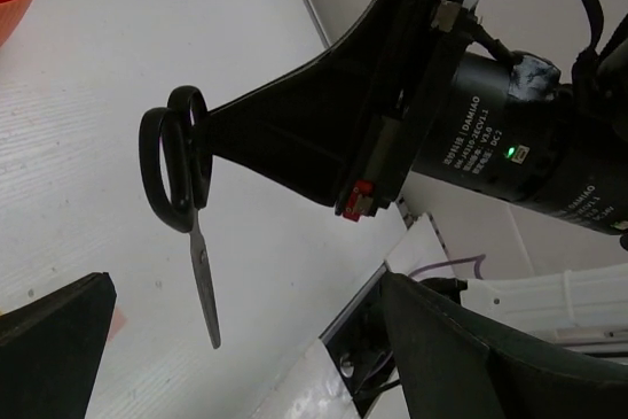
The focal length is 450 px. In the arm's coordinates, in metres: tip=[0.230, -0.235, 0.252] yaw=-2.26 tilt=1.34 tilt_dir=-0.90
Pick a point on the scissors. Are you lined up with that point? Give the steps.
Scissors: at (173, 123)
Going straight down, the gripper lands at: (26, 347)
Gap right in the image ≈ -0.014 m (measured parallel to the ground, though from here the point appears right of the landing spot)
Gap up in the image ≈ 0.072 m
Image right, in the arm's axes = (cos(yaw), sin(yaw)) = (cos(-2.26), sin(-2.26)) = (-0.636, -0.772)
Image up, in the arm's axes = (-sin(yaw), cos(yaw)) = (0.772, -0.636)
Move = gap right × image right + gap up × image up = -0.014 × (-0.636, -0.772) + 0.072 × (0.772, -0.636) = (0.064, -0.035) m
Goal = tip + move = (0.230, -0.235) + (0.064, -0.035) = (0.294, -0.270) m
Distance to move = √(0.064² + (-0.035)²) = 0.073 m
Lined up (within 0.02 m)? 0.073 ≥ 0.02, so no
